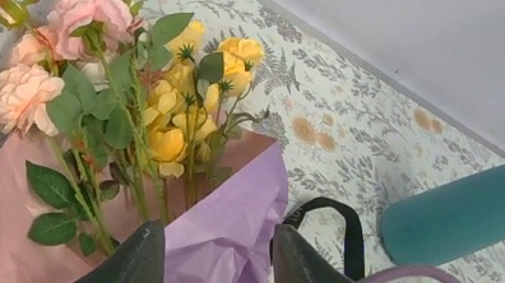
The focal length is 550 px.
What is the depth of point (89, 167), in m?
0.502
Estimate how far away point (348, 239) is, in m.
0.694
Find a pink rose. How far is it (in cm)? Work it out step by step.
Position in the image: (26, 87)
Edge pixels: (22, 132), (30, 65)
Span in pixels = sqrt((30 - 22)^2 + (132 - 65)^2) = 67 px
Real span: about 5.8 cm
Distance from the camera = focal length * real span / span in pixels = 550 * 5.8 / 67 = 47.6 cm
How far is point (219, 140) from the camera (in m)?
0.581
